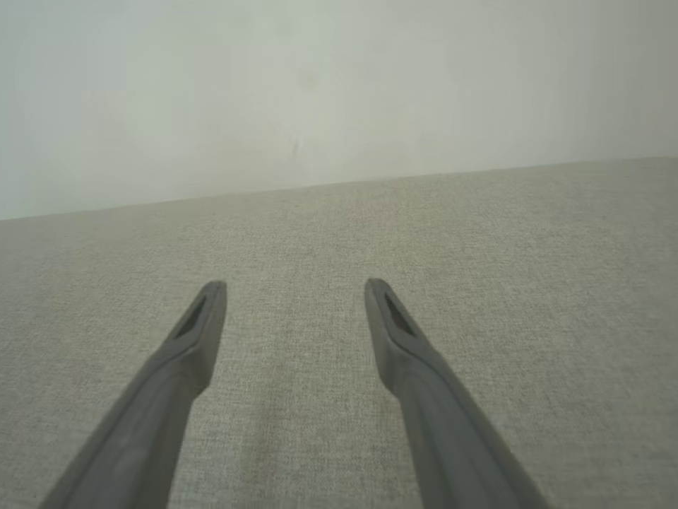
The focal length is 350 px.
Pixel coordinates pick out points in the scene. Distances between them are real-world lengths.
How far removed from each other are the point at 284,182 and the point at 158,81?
0.739 feet

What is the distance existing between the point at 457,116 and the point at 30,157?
68.6cm

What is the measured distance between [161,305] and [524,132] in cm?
50.0

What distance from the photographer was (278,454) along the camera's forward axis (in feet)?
0.431

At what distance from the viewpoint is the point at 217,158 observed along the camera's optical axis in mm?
536

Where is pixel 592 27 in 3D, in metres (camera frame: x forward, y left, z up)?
(0.433, -0.295, 0.265)

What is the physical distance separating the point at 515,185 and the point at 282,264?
8.63 inches

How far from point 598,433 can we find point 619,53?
1.638 ft

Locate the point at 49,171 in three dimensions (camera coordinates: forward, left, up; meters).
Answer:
(0.557, 0.500, 0.146)

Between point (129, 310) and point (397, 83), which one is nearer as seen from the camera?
point (129, 310)

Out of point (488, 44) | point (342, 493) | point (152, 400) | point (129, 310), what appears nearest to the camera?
point (152, 400)

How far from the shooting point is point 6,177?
56.8 centimetres

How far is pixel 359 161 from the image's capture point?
1.734 feet

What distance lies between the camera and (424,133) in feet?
1.655

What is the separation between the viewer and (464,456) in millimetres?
61

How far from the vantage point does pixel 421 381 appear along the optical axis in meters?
0.077

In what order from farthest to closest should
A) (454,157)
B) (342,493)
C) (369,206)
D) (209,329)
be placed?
1. (454,157)
2. (369,206)
3. (342,493)
4. (209,329)

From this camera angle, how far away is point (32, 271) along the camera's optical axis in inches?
10.59

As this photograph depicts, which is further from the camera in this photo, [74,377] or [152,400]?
[74,377]

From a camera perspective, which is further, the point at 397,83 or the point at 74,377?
the point at 397,83

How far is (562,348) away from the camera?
0.532 feet

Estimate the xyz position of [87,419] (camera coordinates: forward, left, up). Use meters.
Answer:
(0.149, 0.121, -0.079)

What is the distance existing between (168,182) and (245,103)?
0.187 meters
